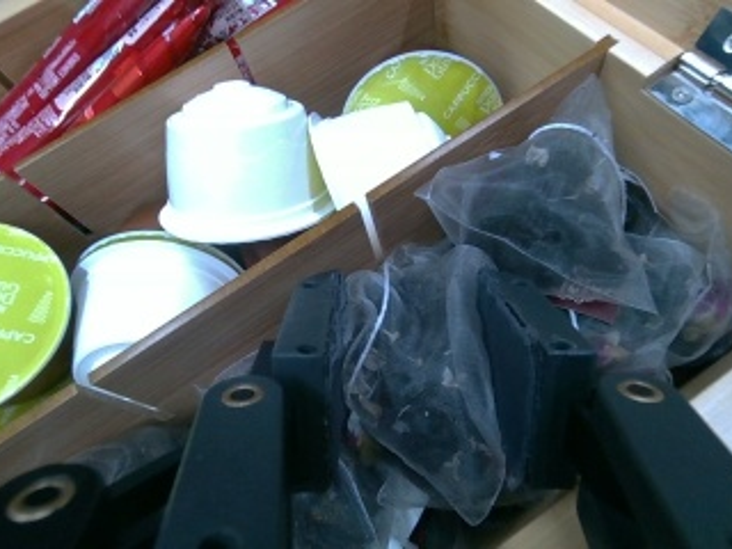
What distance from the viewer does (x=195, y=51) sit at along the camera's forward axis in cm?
15.0

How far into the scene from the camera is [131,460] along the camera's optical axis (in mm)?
112

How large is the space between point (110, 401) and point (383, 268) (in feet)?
0.21

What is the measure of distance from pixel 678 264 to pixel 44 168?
0.16 metres

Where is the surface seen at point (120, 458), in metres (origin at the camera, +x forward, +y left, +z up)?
(0.113, 0.056, -0.042)

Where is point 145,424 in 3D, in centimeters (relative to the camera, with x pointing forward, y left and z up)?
(11.8, 5.2, -3.6)

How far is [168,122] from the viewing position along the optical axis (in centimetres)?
13.2

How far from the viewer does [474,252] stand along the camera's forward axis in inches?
3.71

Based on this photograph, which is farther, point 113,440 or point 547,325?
point 113,440

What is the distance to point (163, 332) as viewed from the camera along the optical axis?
103 mm

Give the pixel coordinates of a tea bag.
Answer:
(415,396)

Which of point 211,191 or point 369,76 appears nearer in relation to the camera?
point 211,191

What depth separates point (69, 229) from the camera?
0.15 metres

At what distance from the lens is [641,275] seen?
0.11 metres

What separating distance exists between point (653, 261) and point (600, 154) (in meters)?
0.03

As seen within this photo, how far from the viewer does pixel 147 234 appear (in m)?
0.13

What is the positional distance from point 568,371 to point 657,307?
56mm

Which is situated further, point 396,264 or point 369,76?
point 369,76
